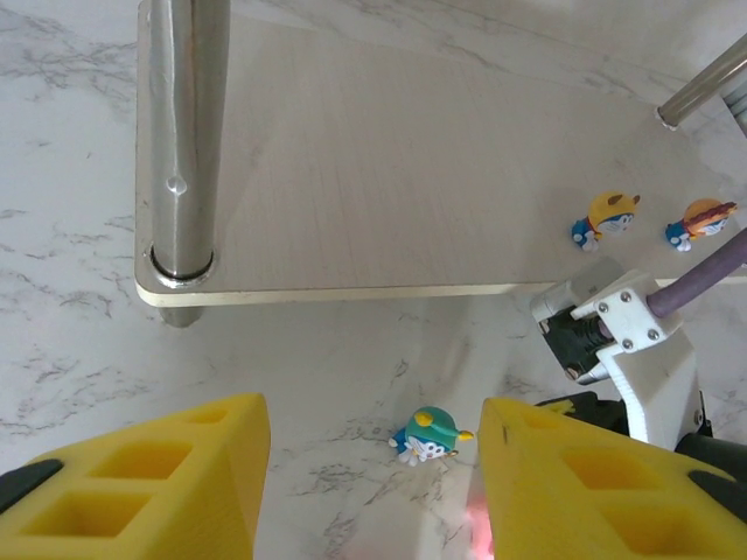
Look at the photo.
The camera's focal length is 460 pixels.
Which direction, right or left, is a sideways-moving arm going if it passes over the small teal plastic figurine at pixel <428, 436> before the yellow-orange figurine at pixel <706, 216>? right
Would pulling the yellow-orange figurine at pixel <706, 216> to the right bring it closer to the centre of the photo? no
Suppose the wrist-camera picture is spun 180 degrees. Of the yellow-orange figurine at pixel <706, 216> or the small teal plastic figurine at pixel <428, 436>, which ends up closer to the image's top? the small teal plastic figurine
